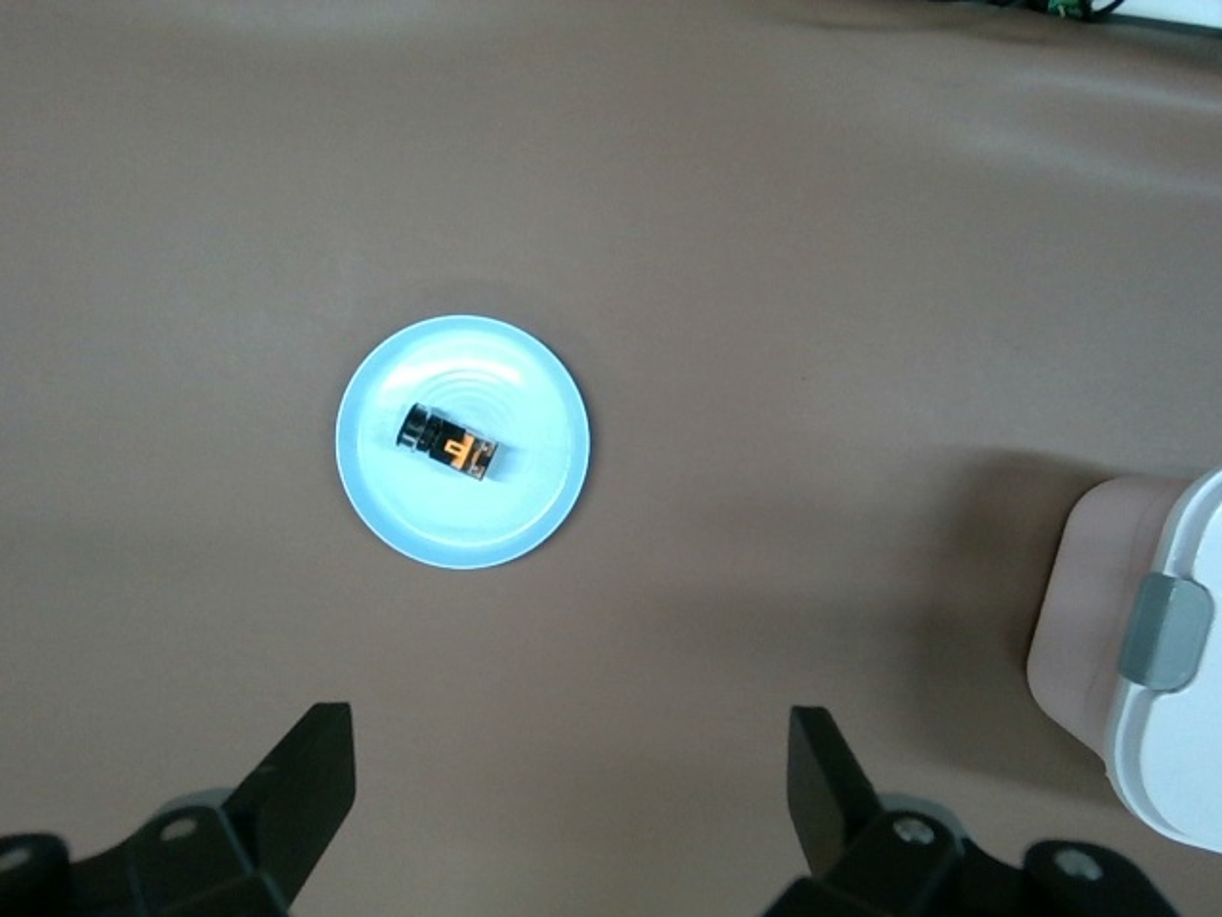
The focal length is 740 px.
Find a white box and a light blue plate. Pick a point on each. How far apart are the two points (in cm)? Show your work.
White box: pixel (1163, 667), depth ~ 42.0 cm
Light blue plate: pixel (459, 535), depth ~ 56.0 cm
Offset in the image plane ~ 43.7 cm
Depth offset = 56.0 - 42.0 = 14.0 cm
Total distance = sqrt(offset in the image plane**2 + depth offset**2) = sqrt(43.7**2 + 14.0**2) = 45.9 cm
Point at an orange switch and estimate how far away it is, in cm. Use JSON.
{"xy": [451, 447], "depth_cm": 52.0}
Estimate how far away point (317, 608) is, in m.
0.563
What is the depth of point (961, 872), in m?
0.098
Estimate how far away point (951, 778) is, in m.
0.582
